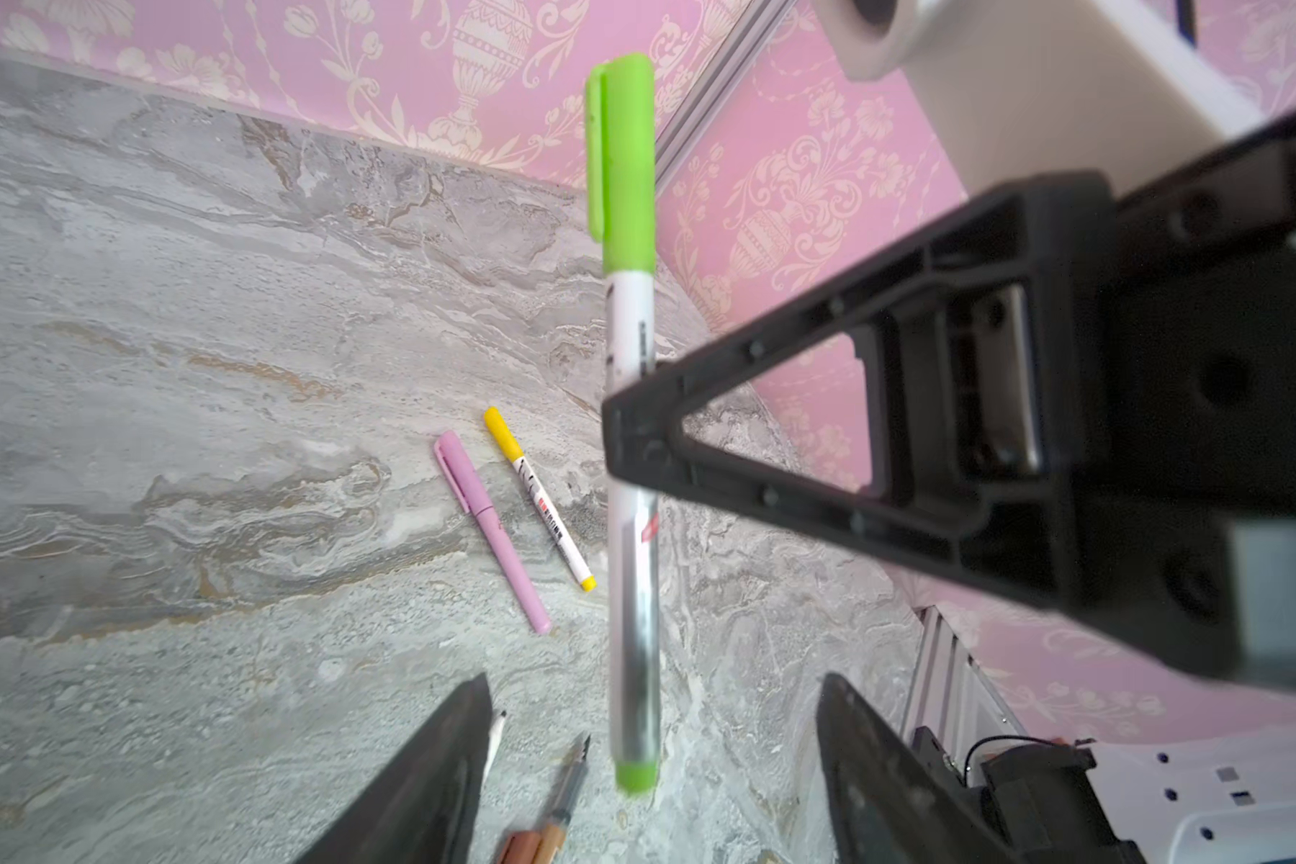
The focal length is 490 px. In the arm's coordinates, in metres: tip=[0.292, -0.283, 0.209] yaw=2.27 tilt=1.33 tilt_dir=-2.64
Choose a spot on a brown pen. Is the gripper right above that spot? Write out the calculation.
Brown pen: pixel (561, 811)
Spot straight below the gripper: (641, 708)
Gap right in the image ≈ 0.087 m, ignoring height (the point only appears left of the landing spot because of the viewpoint)
Gap up in the image ≈ 0.016 m, ignoring height (the point only appears below the landing spot because of the viewpoint)
Image right, in the arm's axes = (cos(yaw), sin(yaw)) = (cos(2.27), sin(2.27)) = (-0.644, 0.765)
Image up, in the arm's axes = (-sin(yaw), cos(yaw)) = (-0.765, -0.644)
Move = gap right × image right + gap up × image up = 0.087 × (-0.644, 0.765) + 0.016 × (-0.765, -0.644) = (-0.068, 0.056) m
Goal = tip + move = (0.292, -0.283) + (-0.068, 0.056) = (0.224, -0.227) m
Distance to move = √((-0.068)² + 0.056²) = 0.088 m
Lined up (within 0.02 m)? 0.088 ≥ 0.02, so no
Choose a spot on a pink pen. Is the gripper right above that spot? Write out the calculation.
Pink pen: pixel (451, 454)
Spot straight below the gripper: (641, 708)
Gap right in the image ≈ -0.021 m
Gap up in the image ≈ 0.185 m
Image right, in the arm's axes = (cos(yaw), sin(yaw)) = (cos(2.27), sin(2.27)) = (-0.644, 0.765)
Image up, in the arm's axes = (-sin(yaw), cos(yaw)) = (-0.765, -0.644)
Move = gap right × image right + gap up × image up = -0.021 × (-0.644, 0.765) + 0.185 × (-0.765, -0.644) = (-0.128, -0.135) m
Goal = tip + move = (0.292, -0.283) + (-0.128, -0.135) = (0.164, -0.418) m
Distance to move = √((-0.128)² + (-0.135)²) = 0.186 m
Lined up (within 0.02 m)? 0.186 ≥ 0.02, so no
